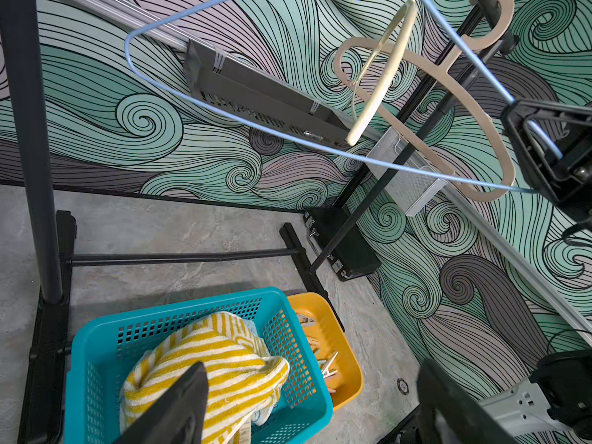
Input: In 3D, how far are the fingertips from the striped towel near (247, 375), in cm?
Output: 32.4 cm
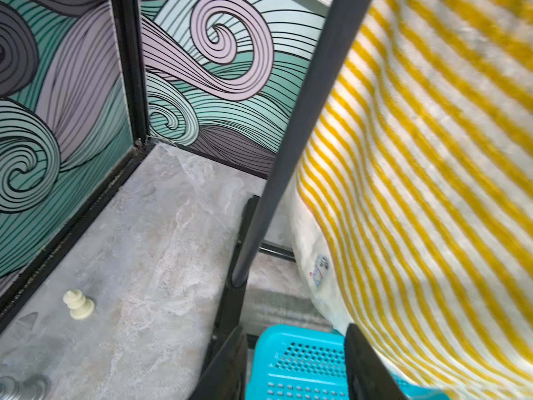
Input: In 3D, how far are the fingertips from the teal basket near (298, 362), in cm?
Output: 30.7 cm
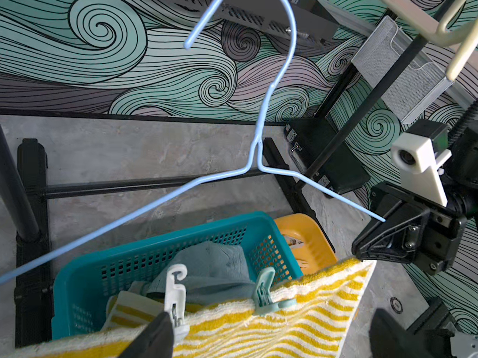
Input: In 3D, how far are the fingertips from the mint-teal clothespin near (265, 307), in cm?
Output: 13.0 cm
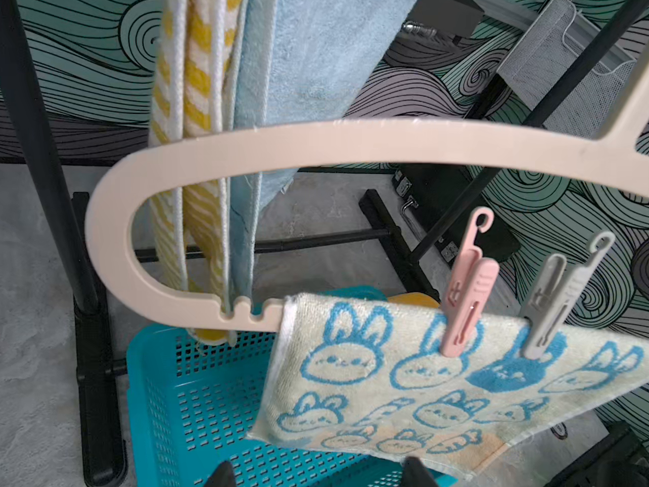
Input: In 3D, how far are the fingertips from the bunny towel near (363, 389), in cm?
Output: 13.4 cm
